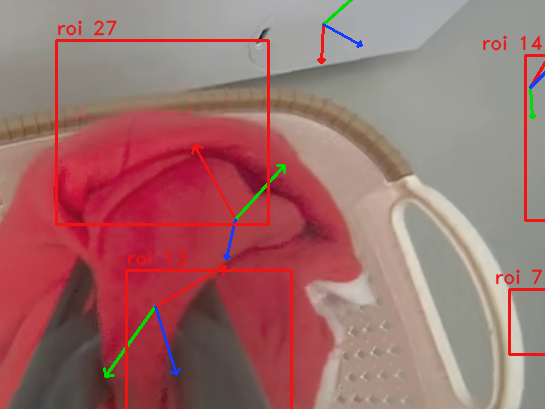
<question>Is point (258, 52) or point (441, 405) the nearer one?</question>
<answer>Point (441, 405)</answer>
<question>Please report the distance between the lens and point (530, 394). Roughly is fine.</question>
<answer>0.43 m</answer>
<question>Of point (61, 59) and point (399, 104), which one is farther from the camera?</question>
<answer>Point (399, 104)</answer>
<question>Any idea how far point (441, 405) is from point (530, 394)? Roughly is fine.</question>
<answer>0.20 m</answer>
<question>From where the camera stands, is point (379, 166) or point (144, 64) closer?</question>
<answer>Point (379, 166)</answer>
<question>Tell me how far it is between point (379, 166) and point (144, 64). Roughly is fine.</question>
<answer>0.16 m</answer>
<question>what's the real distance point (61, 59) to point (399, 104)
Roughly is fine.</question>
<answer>0.30 m</answer>
